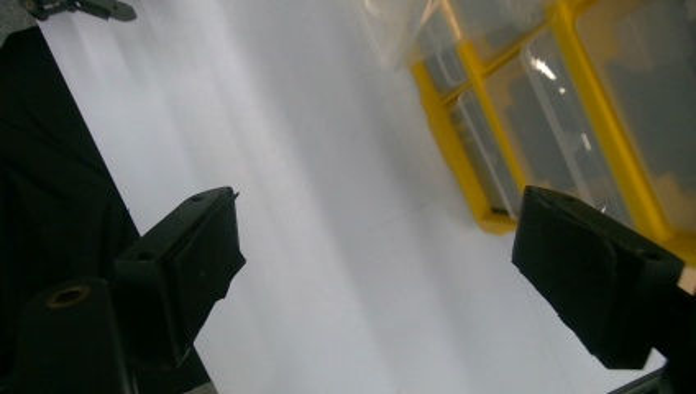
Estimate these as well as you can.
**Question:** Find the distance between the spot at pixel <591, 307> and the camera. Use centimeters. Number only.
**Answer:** 7.6

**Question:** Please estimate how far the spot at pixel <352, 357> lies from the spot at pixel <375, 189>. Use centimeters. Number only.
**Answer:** 18.4

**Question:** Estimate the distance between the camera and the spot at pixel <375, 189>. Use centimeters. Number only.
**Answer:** 38.4

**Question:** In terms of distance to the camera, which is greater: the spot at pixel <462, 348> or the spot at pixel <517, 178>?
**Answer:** spot at pixel <462, 348>

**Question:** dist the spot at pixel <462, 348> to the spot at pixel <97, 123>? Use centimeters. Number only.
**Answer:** 45.4

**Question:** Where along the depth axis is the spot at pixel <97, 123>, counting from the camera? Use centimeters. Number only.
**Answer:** 36.0

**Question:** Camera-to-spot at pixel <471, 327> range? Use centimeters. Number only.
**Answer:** 39.5

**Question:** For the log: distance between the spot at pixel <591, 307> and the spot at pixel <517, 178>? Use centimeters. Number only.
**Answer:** 21.2

